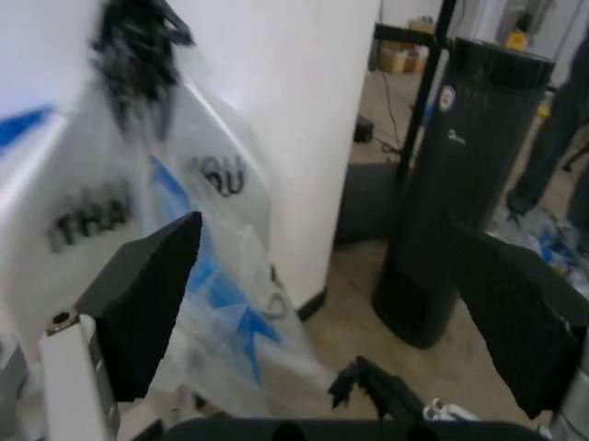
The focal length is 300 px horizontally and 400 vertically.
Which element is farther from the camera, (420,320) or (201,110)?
(420,320)

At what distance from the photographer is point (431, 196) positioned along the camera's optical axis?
0.741m

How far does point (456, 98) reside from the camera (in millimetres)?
670

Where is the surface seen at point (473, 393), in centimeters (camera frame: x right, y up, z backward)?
(48.1, -34.1, -78.3)

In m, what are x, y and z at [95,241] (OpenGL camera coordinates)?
(-0.230, -0.017, -0.347)

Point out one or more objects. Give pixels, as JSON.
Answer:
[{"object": "bag", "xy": [221, 293]}]

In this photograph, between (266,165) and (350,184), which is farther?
(350,184)

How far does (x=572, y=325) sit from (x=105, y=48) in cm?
35.3

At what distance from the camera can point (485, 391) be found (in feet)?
2.596

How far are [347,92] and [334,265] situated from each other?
51.3 centimetres

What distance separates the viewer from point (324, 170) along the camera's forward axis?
2.327 feet

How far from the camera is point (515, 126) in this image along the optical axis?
24.99 inches

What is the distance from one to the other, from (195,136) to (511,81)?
2.064 ft

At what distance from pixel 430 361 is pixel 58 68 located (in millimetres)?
918

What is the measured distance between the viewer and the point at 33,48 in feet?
0.900

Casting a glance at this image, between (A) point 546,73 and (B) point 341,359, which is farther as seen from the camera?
(B) point 341,359

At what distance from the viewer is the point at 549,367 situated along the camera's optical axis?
7.4 centimetres

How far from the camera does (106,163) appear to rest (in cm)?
32.5
